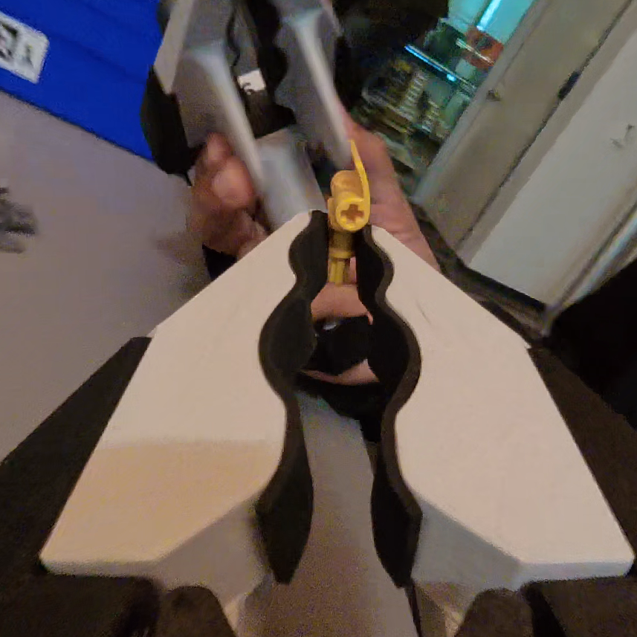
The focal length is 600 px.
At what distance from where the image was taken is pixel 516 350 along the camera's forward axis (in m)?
0.092

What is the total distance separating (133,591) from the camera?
0.213 ft

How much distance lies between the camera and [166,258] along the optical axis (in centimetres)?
32.8

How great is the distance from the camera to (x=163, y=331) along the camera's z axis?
0.099 meters

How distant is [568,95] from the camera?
290.1cm

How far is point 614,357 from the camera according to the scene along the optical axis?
359mm
